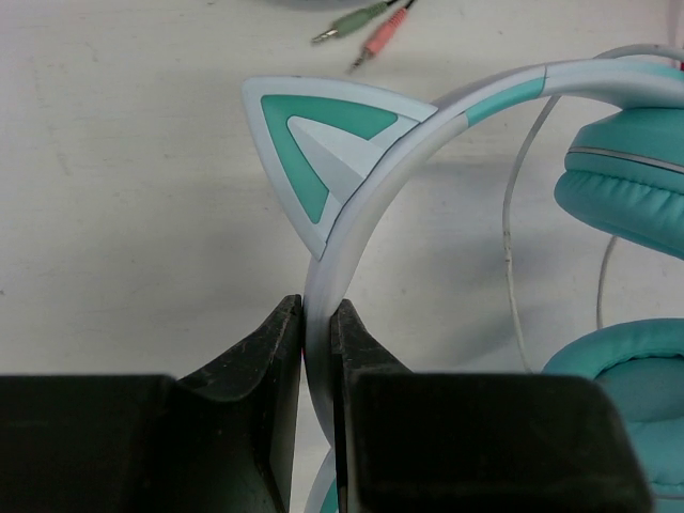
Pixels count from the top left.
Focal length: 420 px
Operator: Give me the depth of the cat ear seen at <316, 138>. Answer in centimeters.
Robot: 11.5 cm
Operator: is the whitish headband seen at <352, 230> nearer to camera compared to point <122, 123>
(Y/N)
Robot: Y
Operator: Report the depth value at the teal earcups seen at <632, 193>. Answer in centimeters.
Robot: 12.4 cm
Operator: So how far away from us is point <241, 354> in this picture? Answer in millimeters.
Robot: 93 mm
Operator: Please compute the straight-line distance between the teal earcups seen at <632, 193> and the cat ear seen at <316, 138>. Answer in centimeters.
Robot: 9.5 cm
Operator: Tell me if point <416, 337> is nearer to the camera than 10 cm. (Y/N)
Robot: N
